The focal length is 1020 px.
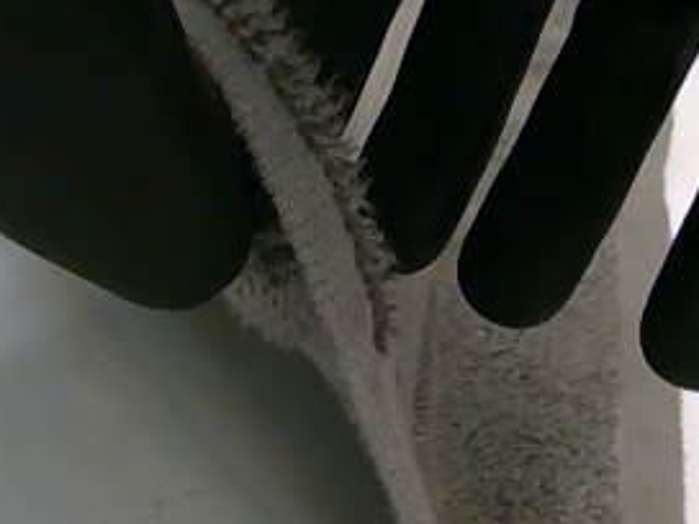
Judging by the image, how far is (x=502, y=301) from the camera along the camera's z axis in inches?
5.22

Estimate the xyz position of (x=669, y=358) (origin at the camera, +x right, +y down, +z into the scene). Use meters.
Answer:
(0.039, 0.012, 0.121)

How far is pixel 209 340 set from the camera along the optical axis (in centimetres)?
17.2

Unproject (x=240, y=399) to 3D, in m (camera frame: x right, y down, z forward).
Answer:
(-0.018, 0.023, 0.167)

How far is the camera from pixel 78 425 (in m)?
0.15

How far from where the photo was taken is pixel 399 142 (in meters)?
0.14

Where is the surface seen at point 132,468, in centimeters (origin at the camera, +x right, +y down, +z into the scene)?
(-3.2, 3.0, 14.8)

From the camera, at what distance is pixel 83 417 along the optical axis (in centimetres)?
15.0

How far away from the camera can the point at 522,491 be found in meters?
0.17

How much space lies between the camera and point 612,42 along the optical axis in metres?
0.13

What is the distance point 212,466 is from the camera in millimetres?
155

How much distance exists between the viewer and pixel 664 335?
0.12 meters
